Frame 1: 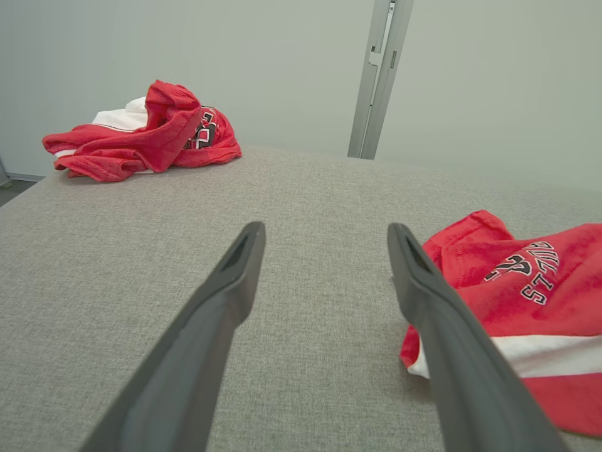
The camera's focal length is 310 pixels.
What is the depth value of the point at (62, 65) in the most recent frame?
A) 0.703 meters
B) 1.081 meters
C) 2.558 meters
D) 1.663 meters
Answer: A
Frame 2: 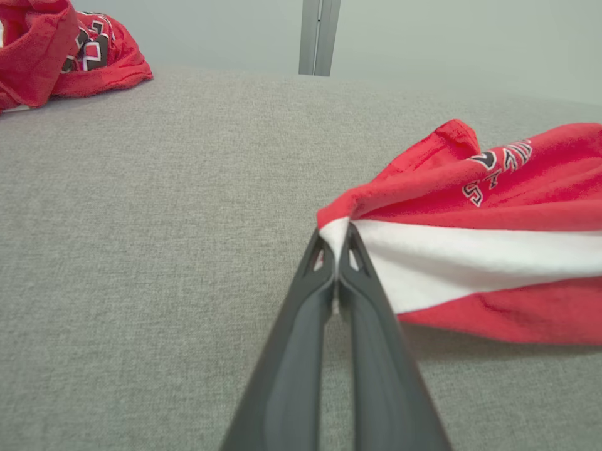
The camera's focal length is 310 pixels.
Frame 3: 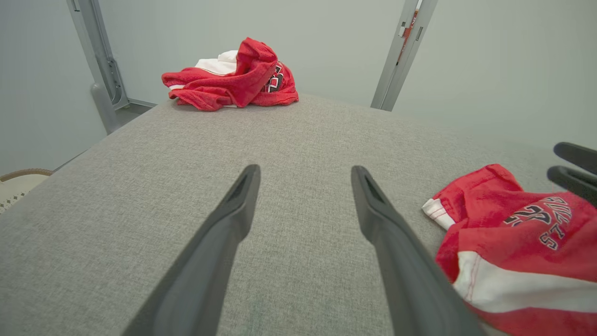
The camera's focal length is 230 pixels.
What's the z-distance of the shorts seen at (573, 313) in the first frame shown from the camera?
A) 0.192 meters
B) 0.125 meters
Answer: A
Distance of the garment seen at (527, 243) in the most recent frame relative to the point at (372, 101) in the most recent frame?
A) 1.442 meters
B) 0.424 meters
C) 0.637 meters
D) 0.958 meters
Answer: C
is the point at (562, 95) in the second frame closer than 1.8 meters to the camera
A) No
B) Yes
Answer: B
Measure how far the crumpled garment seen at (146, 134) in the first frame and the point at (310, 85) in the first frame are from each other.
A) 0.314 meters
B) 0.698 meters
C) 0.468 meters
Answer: C
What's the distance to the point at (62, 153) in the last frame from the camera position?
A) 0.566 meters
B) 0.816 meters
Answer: A
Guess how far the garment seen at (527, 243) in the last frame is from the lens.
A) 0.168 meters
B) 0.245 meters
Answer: A
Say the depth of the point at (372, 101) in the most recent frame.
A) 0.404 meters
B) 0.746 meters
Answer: B
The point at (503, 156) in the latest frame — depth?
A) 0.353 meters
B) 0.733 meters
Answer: A
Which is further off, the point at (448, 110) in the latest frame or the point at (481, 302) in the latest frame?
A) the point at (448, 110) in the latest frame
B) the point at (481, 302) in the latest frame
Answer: A
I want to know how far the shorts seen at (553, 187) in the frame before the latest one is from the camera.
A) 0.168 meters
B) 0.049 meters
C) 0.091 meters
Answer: A
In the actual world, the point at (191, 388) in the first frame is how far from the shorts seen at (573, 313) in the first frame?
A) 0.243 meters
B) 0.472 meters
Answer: A
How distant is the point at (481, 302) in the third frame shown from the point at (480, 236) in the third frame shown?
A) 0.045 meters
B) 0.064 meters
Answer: A
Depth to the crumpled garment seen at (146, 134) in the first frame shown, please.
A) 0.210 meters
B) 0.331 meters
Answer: B
